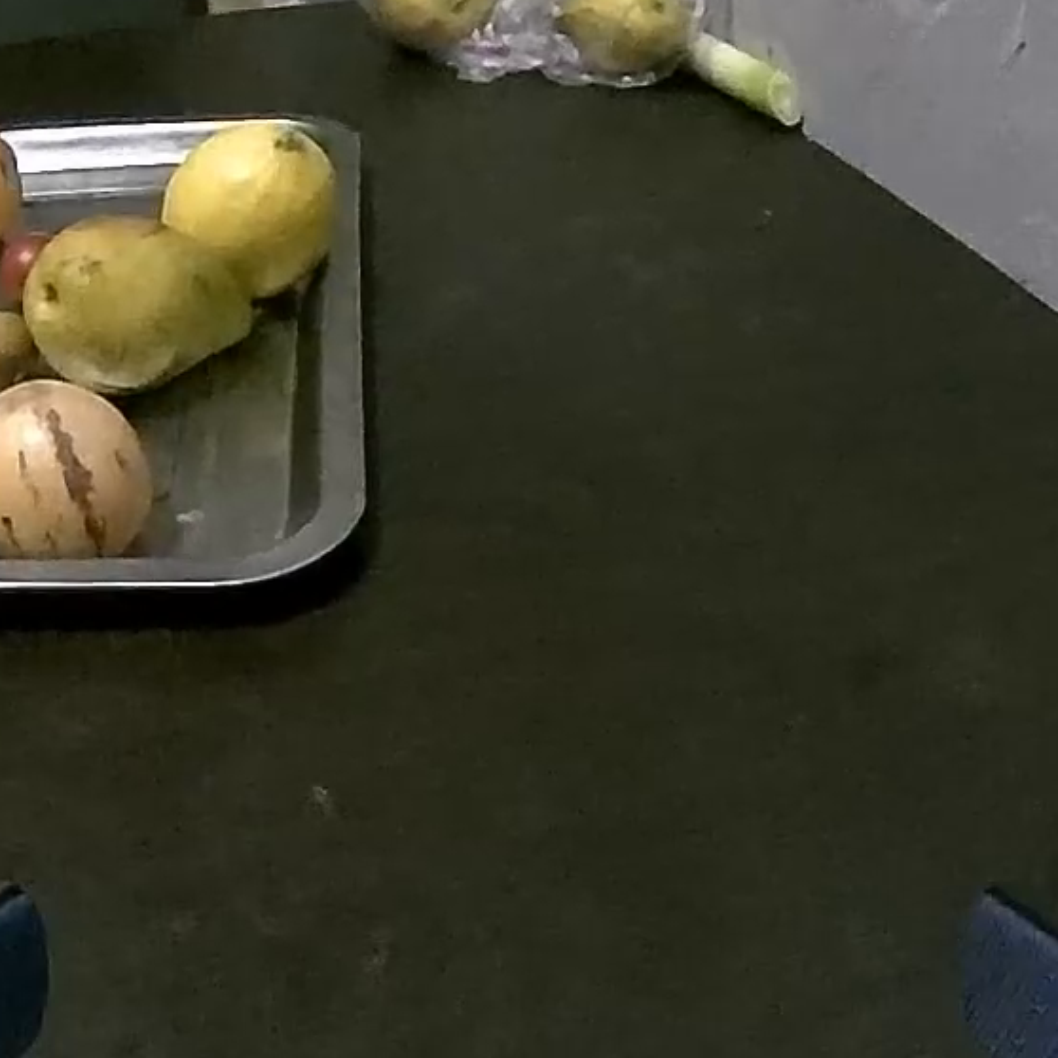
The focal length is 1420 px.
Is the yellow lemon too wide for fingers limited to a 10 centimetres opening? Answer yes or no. no
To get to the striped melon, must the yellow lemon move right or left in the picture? left
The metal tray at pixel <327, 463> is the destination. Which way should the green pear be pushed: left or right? right
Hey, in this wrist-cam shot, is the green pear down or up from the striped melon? up
